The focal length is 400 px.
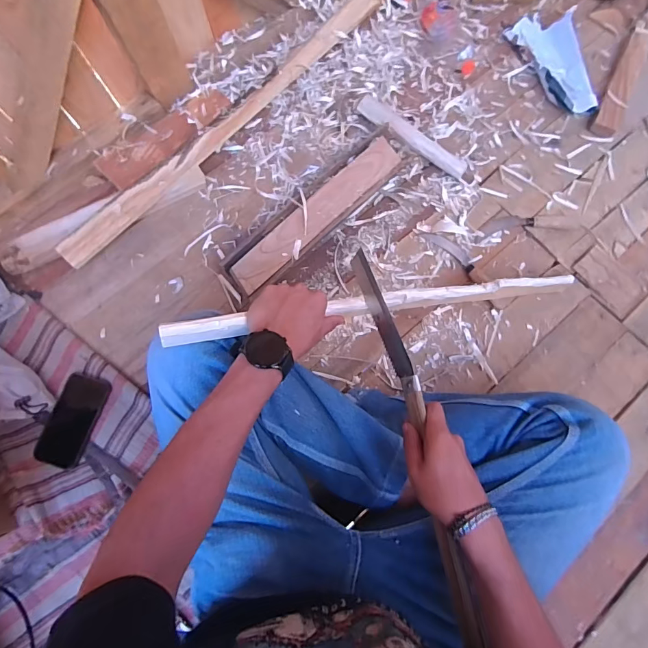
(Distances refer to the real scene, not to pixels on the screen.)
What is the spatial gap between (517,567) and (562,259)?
0.595m

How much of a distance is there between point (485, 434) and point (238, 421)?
0.323m

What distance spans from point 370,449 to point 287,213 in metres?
0.435

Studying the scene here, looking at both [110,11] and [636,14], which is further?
[636,14]

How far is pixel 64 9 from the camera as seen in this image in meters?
0.579

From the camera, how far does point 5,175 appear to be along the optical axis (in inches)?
28.86

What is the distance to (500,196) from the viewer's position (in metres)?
0.800

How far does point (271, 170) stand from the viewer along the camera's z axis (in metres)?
0.799

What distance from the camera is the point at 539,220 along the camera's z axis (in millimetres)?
778

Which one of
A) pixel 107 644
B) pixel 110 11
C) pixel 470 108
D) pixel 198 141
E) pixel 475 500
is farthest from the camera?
pixel 470 108

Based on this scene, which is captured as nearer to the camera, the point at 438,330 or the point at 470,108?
the point at 438,330

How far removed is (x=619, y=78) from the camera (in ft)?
2.764

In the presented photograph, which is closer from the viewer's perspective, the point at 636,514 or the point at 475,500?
the point at 475,500

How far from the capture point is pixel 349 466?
53.6 cm

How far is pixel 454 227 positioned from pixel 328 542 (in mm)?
593

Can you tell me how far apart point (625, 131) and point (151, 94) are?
97.0 cm

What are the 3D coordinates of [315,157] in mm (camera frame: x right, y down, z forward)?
(-17, -334, 802)

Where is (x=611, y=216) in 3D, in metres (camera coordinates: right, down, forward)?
(0.575, -0.214, 0.798)

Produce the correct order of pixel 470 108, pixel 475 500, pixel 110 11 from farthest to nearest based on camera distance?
pixel 470 108 → pixel 110 11 → pixel 475 500

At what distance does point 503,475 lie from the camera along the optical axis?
1.627 ft

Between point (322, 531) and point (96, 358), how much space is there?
486mm

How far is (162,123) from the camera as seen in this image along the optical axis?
77.8 cm

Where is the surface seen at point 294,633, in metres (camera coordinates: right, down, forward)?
(-0.027, 0.280, 0.362)
